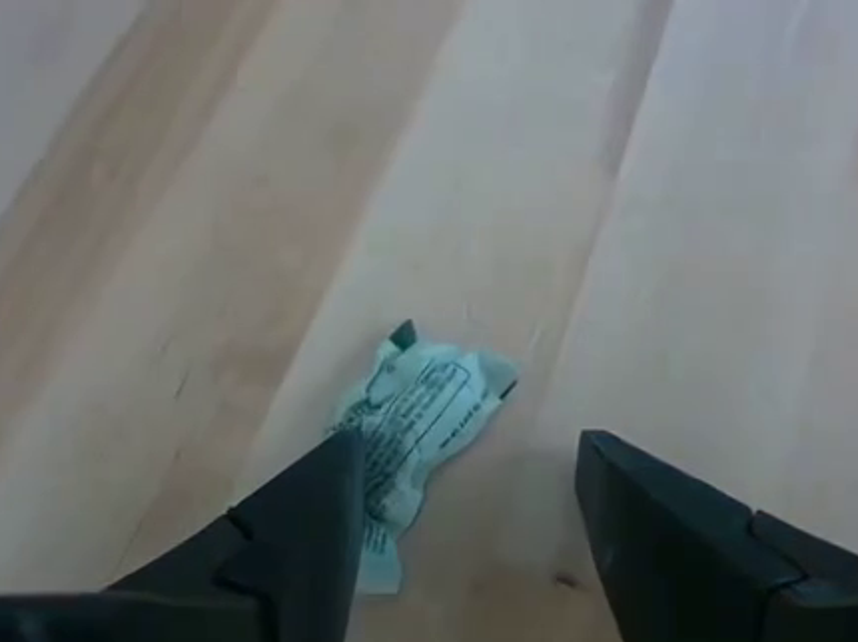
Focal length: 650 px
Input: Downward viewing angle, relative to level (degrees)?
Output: 64
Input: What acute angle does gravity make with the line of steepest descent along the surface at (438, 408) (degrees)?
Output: 87
